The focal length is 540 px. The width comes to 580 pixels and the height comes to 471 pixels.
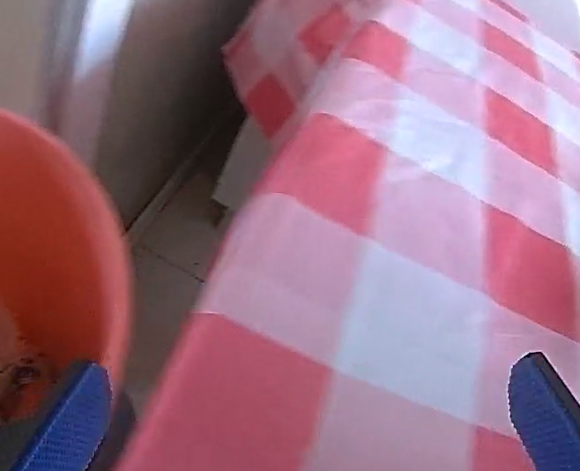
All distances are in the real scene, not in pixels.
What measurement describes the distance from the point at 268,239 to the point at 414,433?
3.16 inches

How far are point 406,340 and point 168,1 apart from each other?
16.27 inches

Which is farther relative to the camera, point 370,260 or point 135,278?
point 135,278

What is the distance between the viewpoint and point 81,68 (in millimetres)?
321

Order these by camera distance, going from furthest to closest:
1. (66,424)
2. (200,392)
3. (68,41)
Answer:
(68,41), (200,392), (66,424)

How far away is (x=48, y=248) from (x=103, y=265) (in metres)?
0.073

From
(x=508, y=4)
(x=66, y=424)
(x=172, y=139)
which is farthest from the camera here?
(x=172, y=139)

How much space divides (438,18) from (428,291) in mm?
243

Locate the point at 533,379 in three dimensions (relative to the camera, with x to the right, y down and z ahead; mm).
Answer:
(48, 29, 98)

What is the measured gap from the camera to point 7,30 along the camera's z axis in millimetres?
331

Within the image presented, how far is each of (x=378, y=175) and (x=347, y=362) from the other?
89 millimetres

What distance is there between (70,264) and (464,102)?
241mm

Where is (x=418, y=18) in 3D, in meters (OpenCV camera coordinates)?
(0.086, -0.146, 0.340)

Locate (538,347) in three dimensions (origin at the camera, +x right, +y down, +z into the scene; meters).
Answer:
(0.101, 0.047, 0.202)

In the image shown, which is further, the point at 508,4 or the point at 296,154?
the point at 508,4

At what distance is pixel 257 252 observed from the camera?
17.9 centimetres

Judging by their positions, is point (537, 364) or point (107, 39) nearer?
point (537, 364)

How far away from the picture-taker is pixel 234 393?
0.484ft

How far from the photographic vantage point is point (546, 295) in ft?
0.731

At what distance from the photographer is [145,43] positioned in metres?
0.479

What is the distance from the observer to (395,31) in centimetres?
31.3

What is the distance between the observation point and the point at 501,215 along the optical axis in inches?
9.60

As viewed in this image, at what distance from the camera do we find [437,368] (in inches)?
7.02
